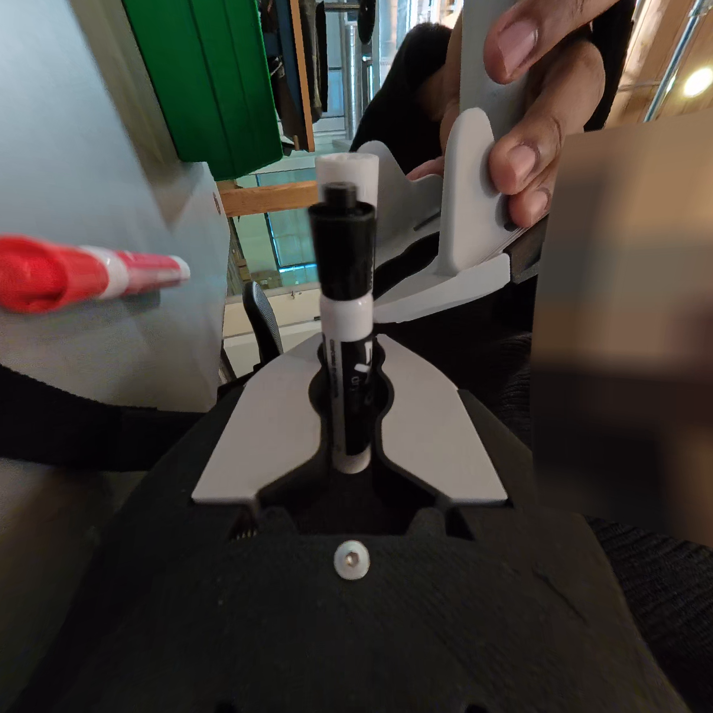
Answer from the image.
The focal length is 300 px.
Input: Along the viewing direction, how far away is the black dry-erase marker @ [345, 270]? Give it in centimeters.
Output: 8.8 centimeters
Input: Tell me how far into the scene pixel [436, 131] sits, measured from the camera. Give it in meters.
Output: 0.173 meters
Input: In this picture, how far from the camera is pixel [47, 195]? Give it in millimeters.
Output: 103 millimeters
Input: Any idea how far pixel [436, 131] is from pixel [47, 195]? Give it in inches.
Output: 7.3 inches
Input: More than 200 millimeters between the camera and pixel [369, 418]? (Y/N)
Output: N
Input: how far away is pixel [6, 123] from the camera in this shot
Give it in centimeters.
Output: 9.3 centimeters
